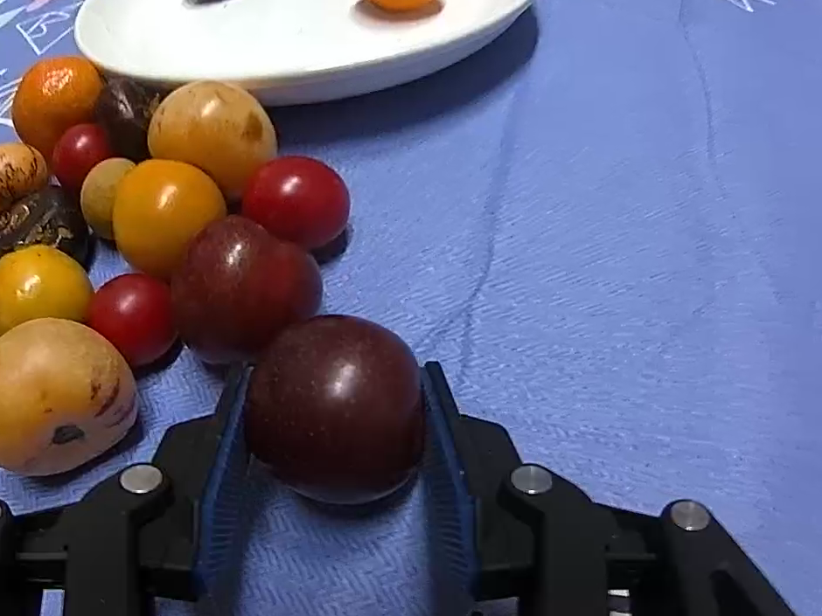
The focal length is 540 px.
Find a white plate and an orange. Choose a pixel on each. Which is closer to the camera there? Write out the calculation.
White plate: at (300, 39), depth ≈ 25.5 cm
Orange: at (164, 201), depth ≈ 15.2 cm
Comparison: 15.2 < 25.5
Closer to the camera: orange
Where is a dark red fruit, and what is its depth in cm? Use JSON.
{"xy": [130, 311], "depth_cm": 14.2}
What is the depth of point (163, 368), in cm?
15.2
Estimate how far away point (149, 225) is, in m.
0.15
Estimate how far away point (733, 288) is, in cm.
14.2
